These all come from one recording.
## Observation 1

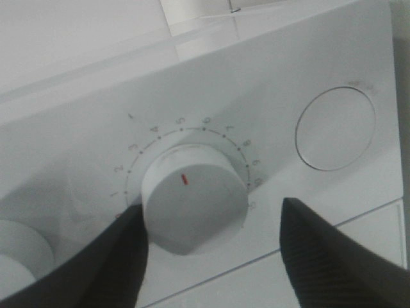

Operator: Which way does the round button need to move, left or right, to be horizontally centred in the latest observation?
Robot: left
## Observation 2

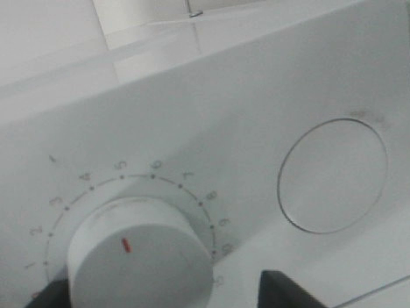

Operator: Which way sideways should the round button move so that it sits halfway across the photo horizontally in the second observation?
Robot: left
